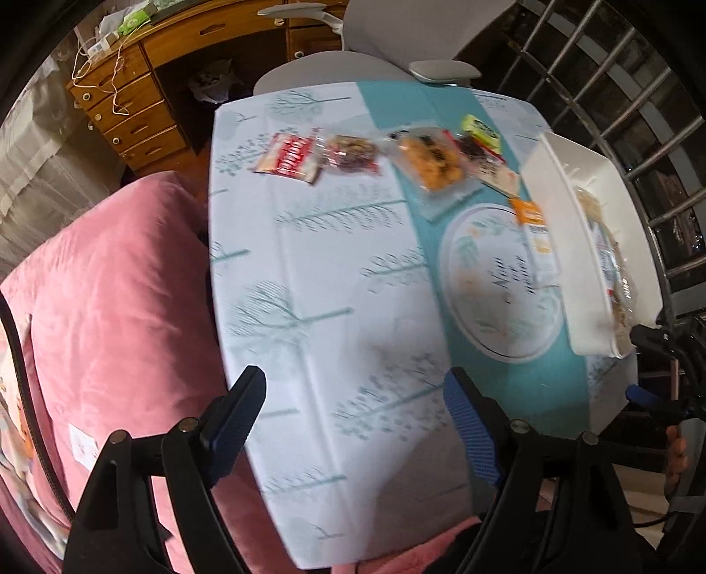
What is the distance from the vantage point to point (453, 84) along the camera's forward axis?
14.96 inches

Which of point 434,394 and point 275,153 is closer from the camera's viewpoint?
point 434,394

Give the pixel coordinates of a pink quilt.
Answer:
[111,288]

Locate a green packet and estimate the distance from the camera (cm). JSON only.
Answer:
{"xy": [480, 129], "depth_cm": 32.2}

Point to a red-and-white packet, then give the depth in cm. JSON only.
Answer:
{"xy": [291, 159], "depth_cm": 28.8}

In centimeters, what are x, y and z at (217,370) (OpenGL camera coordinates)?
(-27.1, -14.1, -49.1)

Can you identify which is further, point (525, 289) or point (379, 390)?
point (525, 289)

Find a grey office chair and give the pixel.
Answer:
[398, 39]

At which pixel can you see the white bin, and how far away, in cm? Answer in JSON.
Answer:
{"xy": [552, 177], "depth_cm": 26.2}

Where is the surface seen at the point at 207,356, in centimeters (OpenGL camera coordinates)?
(-28.3, -11.1, -47.2)

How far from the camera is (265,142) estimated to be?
308 mm

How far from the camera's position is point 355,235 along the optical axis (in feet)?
0.946

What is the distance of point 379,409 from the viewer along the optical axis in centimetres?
25.2

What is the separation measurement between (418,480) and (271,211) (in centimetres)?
33.6

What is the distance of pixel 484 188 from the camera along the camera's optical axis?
12.64 inches

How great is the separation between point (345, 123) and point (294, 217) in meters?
0.169

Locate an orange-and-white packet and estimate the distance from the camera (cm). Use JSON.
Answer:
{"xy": [535, 228], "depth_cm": 29.3}

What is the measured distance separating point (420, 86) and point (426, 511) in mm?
629

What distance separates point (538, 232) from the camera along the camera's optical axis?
0.292 meters

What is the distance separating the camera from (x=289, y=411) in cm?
24.5

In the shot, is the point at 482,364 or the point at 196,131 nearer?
the point at 482,364

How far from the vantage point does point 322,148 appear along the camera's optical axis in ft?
0.947

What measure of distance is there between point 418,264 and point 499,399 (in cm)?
18.2
